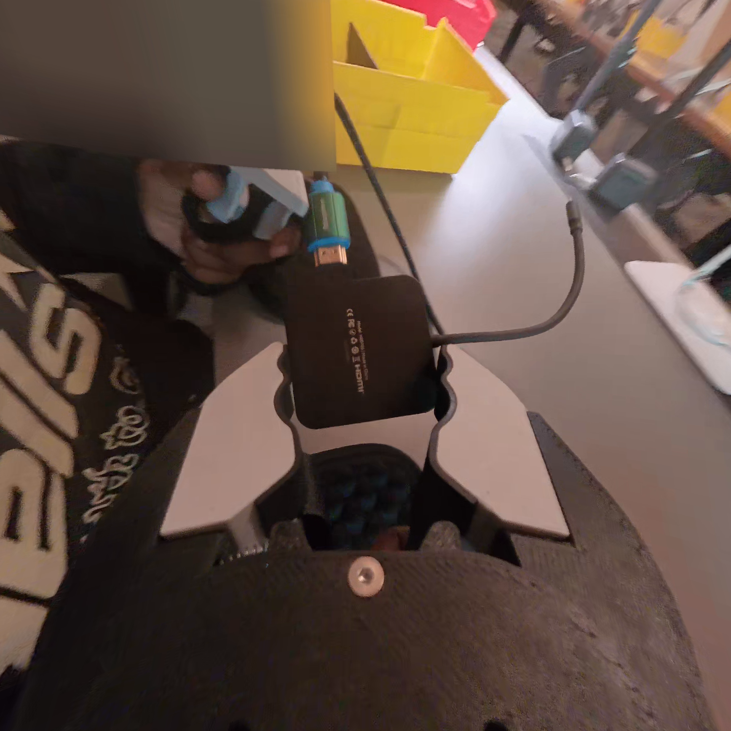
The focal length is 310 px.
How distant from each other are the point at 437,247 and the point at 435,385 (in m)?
0.286

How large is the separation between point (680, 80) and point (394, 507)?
233.7cm

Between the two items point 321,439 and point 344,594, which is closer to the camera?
point 344,594

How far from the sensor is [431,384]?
5.24 inches

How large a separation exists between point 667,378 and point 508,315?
21.7 cm

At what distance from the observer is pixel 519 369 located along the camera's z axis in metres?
0.311

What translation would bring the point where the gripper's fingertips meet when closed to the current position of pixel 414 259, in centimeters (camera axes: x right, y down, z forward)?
(5.6, -11.2, 20.4)

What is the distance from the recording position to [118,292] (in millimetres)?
323

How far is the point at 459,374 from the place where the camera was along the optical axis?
10.6 centimetres

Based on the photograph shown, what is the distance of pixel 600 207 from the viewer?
55.6cm

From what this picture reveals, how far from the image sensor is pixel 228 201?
16.4cm

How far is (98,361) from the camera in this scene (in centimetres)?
22.1

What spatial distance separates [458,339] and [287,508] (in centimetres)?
10.3

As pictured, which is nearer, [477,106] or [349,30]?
[477,106]

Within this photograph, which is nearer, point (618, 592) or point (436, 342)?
point (618, 592)

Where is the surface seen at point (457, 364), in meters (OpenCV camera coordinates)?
(0.034, 0.000, 0.111)

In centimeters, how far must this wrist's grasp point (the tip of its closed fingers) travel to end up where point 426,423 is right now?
13.2

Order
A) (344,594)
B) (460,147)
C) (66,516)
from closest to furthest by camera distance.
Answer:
(344,594), (66,516), (460,147)

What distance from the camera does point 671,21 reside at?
1.987 meters

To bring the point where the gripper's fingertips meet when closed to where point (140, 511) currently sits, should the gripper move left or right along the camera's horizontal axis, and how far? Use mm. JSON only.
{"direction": "left", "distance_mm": 46}

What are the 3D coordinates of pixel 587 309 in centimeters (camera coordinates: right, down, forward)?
(28.5, -7.2, 39.4)

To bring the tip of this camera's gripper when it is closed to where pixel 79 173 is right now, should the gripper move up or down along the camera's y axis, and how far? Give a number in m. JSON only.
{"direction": "up", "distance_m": 0.131}

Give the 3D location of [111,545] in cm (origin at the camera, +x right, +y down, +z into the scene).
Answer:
(-4.7, 3.4, 5.7)

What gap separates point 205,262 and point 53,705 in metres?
0.212

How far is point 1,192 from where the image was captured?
0.225m

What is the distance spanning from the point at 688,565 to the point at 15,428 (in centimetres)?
48.1

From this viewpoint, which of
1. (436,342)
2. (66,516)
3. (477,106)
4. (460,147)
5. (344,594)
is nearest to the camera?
(344,594)
